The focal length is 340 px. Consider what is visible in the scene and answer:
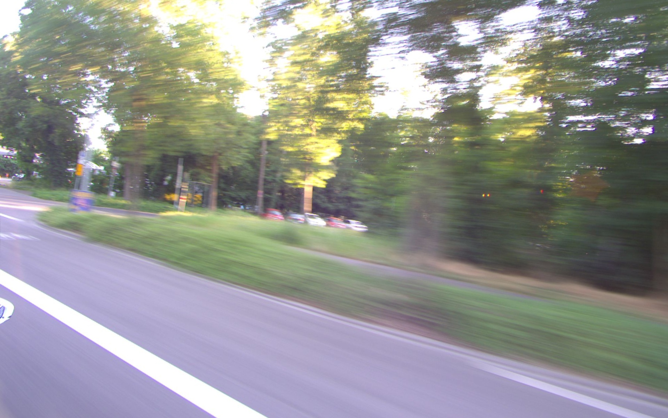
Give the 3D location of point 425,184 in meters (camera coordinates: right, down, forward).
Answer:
(1.53, -0.56, 5.84)

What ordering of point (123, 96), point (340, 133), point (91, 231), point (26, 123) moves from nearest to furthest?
point (340, 133) → point (123, 96) → point (91, 231) → point (26, 123)

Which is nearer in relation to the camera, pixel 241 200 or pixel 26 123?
pixel 26 123

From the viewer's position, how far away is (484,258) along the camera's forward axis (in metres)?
12.8

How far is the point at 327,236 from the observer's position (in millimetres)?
14678

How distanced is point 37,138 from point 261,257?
131 ft

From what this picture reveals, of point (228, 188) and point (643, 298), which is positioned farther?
point (228, 188)

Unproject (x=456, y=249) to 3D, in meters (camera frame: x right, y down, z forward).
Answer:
(4.57, 1.15, 12.99)

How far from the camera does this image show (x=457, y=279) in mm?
10889

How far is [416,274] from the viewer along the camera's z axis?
5813 mm

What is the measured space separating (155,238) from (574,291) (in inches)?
481

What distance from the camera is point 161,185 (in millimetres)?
37413

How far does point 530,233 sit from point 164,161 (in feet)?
111

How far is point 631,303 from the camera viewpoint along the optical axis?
968cm

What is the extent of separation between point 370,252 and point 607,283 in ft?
29.7

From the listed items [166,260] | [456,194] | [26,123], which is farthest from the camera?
[26,123]

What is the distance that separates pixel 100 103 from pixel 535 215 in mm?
15603

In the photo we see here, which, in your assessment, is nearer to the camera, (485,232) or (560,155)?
(560,155)

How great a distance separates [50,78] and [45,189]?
31271mm

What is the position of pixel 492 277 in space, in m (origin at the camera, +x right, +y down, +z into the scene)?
(5.33, 1.91, 11.63)

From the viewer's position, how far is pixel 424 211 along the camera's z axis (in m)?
5.83

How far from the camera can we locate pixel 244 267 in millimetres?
6947

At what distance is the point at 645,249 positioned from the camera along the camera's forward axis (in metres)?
11.7
